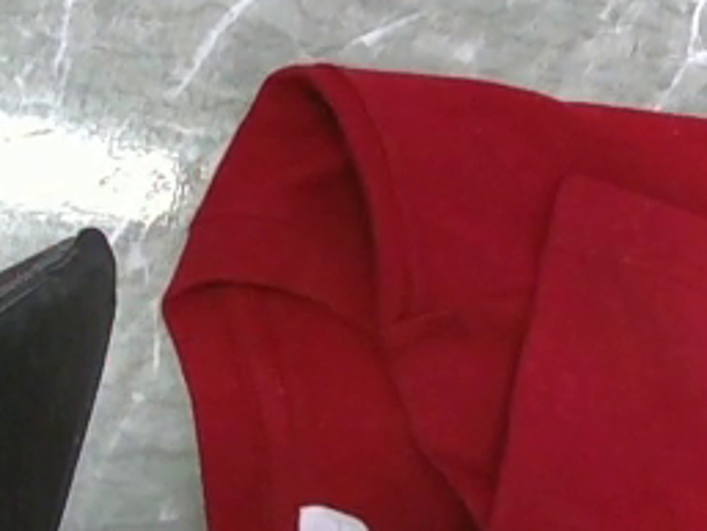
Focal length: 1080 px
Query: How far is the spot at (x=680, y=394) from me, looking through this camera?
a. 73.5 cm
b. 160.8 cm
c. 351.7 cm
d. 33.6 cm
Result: d. 33.6 cm
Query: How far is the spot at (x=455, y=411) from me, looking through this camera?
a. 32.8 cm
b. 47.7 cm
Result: a. 32.8 cm
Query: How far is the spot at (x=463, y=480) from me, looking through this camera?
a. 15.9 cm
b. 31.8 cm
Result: b. 31.8 cm
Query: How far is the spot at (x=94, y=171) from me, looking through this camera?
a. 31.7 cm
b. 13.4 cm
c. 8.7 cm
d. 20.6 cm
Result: a. 31.7 cm
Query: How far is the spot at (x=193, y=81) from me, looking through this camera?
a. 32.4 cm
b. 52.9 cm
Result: a. 32.4 cm
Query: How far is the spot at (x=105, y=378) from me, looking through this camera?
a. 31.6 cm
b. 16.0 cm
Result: a. 31.6 cm
